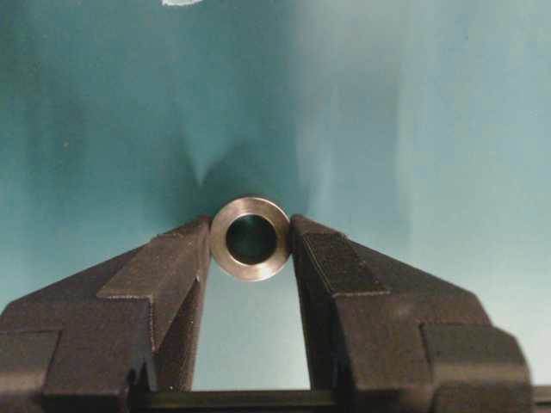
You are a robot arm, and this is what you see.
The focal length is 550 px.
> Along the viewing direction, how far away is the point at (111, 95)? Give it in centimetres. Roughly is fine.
15 cm
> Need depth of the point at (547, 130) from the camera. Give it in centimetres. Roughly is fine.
16 cm
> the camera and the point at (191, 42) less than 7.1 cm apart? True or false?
false
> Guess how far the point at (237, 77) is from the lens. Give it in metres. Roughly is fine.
0.15 m
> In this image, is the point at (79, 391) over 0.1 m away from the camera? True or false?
false
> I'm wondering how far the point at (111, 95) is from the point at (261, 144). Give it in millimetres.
43 mm
